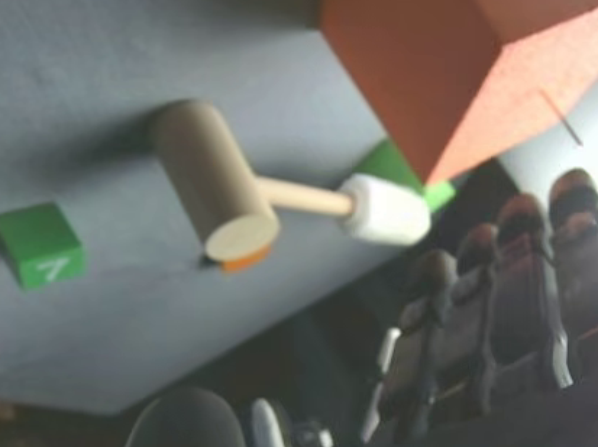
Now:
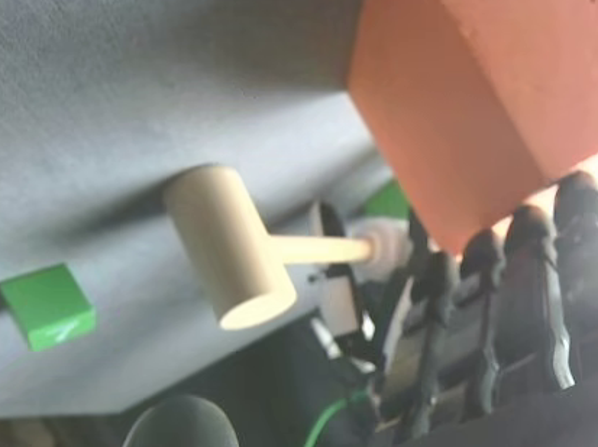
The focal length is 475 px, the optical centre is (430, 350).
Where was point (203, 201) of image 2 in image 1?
[187, 132]
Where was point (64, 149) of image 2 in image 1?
[54, 59]
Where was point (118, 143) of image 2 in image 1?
[104, 60]
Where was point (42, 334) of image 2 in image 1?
[33, 268]
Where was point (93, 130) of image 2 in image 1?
[81, 41]
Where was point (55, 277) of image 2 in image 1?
[46, 214]
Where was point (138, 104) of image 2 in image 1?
[123, 16]
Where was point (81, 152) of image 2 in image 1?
[70, 65]
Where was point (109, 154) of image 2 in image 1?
[96, 71]
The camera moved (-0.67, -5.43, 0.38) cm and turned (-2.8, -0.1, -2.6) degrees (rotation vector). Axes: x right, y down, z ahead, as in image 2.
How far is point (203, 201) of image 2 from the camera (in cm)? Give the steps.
In image 1: (187, 132)
Lens distortion: small
Corrected for the turn = (187, 132) rotated by (2.8, 0.1, 2.6) degrees = (193, 92)
Shift in y = 92 - 201 = -109 px
Pixels from centre = 92 - 350 = -258 px
Depth = (focal length × move down - pixels from centre × move ahead) / shift = (475 × (-5.43) - (-258) × 0.38) / (-109) = (-2579.25 - (-98.04)) / (-109) = -2481.21 / (-109) = 22.8 cm
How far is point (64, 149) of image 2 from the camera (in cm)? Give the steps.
In image 1: (54, 59)
Lens distortion: too large to triangulate
Depth by eye ≈ 16.7 cm
